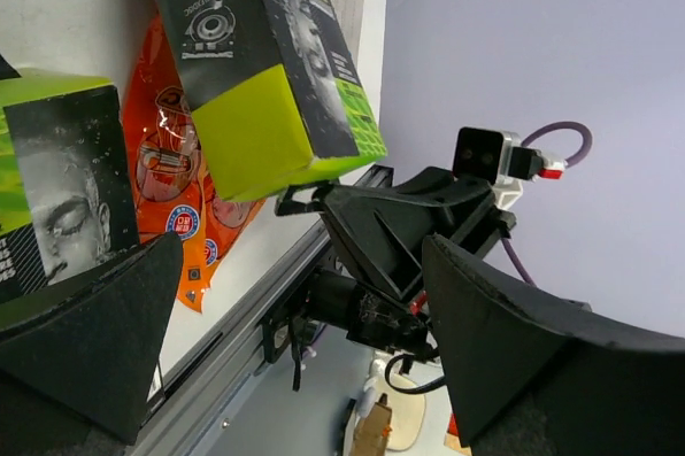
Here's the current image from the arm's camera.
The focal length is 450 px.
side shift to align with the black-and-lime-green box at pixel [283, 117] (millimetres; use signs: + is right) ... -10
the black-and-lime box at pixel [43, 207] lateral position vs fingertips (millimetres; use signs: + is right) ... -97
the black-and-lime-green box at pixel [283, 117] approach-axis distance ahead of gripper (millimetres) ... 60
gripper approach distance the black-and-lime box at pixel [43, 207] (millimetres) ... 17
